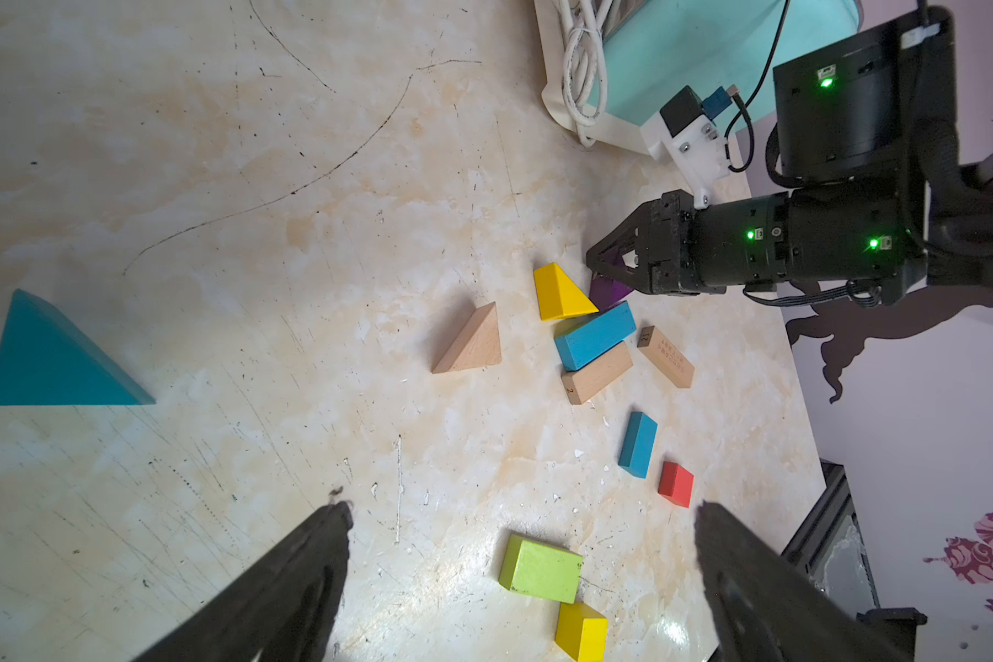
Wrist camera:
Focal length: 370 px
Find: distance between gripper tips and the light blue block @ (579,346).
A) 4.7 inches
B) 8.9 inches
Answer: B) 8.9 inches
